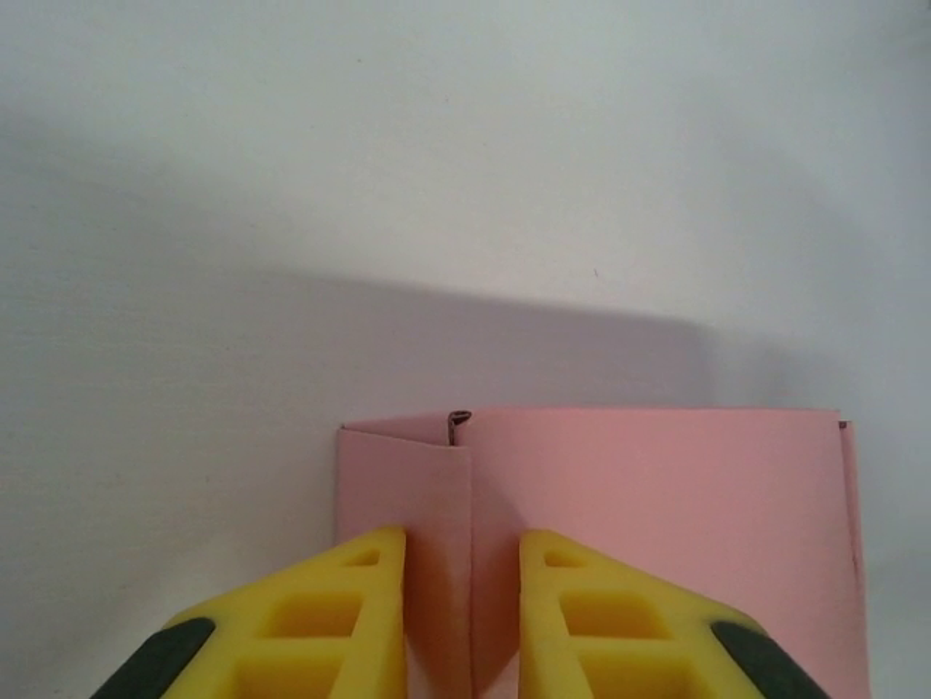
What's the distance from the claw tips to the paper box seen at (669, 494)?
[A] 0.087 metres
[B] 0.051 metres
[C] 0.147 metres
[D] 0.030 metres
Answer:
B
